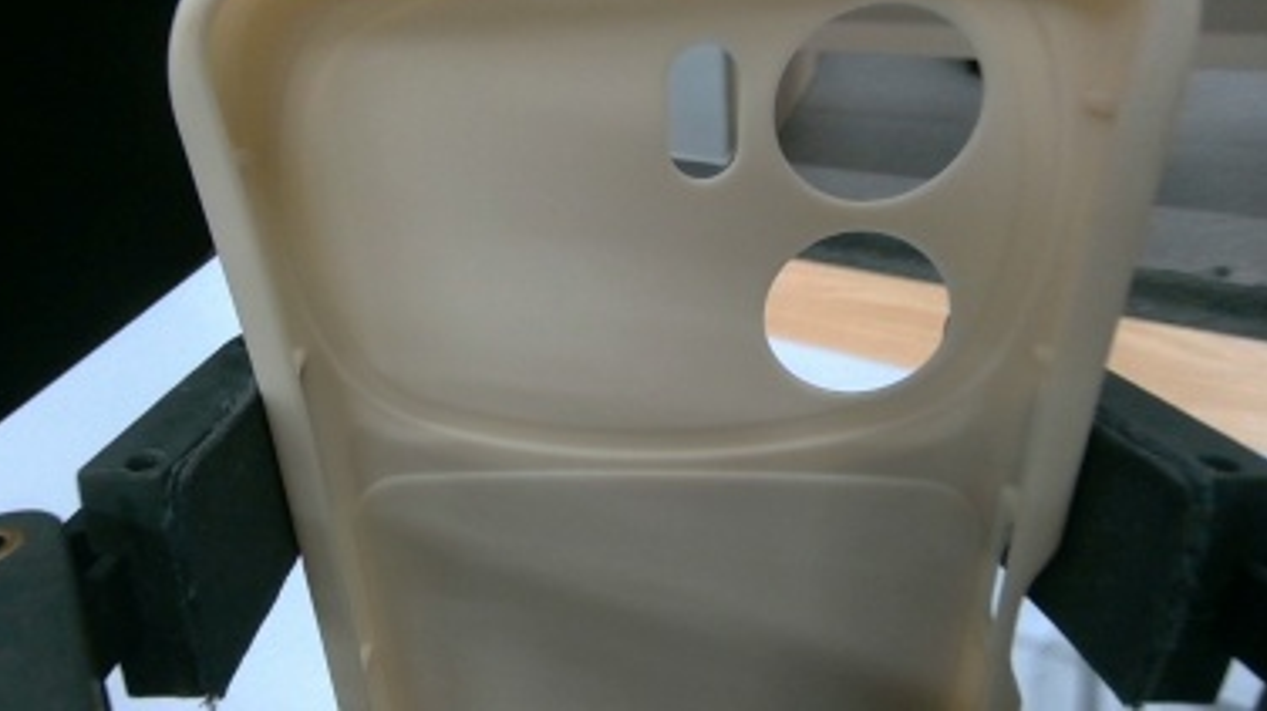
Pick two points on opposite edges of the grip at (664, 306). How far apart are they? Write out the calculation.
Actual span ≈ 7.9 cm
Edges: (237, 306), (1120, 306)
Span in pixels = 1120 − 237 = 883 px
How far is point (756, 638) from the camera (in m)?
0.09
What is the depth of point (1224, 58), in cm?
106.7
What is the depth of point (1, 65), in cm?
111.9
